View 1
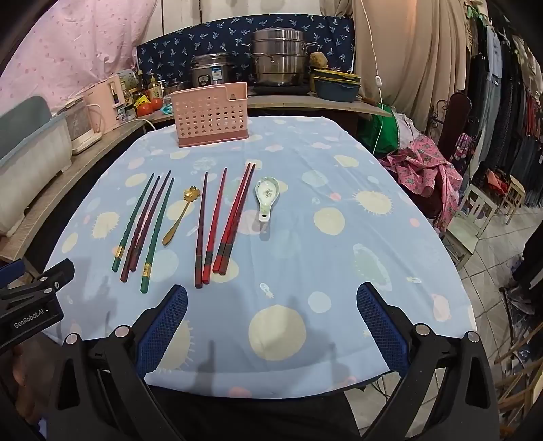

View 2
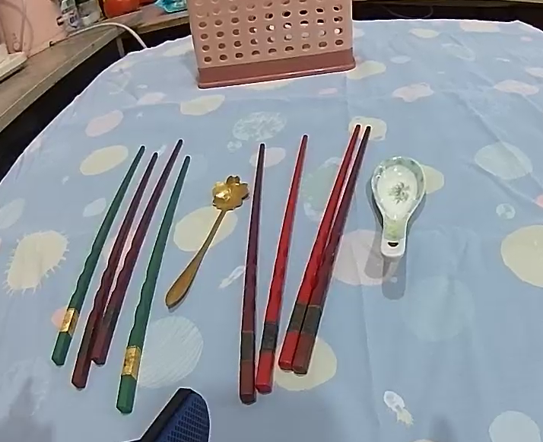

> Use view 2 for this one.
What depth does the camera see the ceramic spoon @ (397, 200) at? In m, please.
0.310
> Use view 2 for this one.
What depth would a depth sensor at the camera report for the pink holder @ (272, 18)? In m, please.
0.488
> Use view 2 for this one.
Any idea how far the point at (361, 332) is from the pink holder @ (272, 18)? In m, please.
0.381
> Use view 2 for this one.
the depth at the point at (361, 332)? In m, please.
0.235
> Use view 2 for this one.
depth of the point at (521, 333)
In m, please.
0.211
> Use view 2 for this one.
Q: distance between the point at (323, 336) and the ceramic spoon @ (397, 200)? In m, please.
0.119
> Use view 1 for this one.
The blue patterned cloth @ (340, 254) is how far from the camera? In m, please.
0.240
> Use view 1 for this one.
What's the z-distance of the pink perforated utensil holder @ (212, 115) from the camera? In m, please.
0.438
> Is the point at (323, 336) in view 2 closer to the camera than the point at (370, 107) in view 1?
Yes
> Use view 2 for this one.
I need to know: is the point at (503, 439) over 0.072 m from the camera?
Yes
